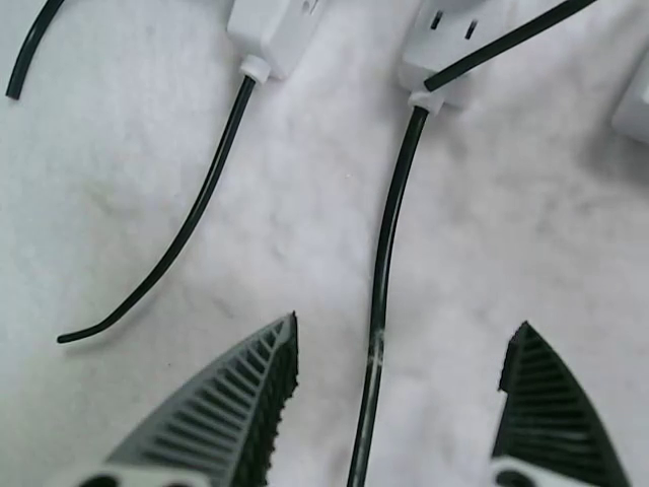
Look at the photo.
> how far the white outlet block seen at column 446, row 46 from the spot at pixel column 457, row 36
0.4 centimetres.
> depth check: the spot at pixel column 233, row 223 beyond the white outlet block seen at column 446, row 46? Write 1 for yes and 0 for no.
1
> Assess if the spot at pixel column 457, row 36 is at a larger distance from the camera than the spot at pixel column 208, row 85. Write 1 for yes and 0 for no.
0
